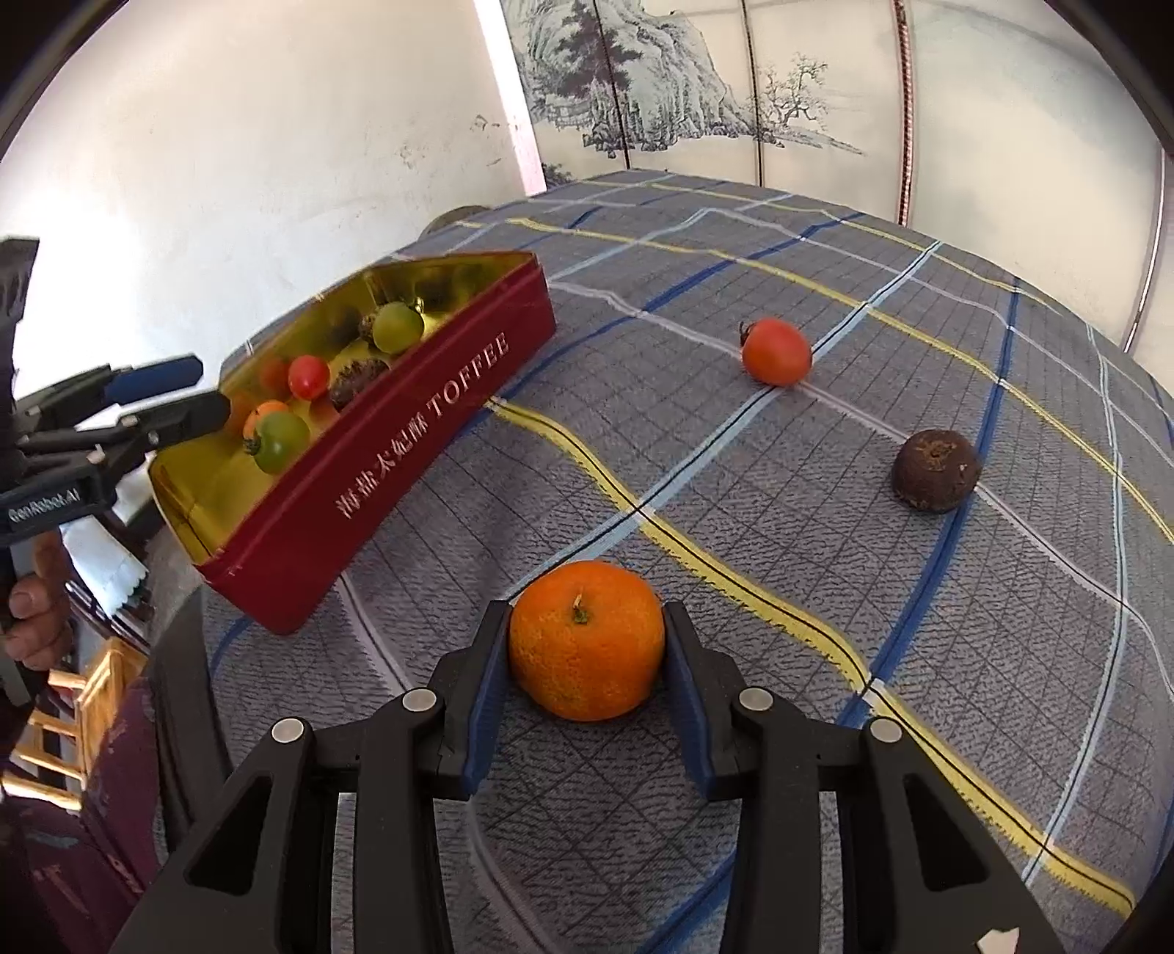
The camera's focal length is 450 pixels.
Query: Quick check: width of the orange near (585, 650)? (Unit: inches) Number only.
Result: 1.5
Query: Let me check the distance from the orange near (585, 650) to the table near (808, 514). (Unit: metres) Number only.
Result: 0.101
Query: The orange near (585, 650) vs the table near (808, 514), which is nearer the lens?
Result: orange
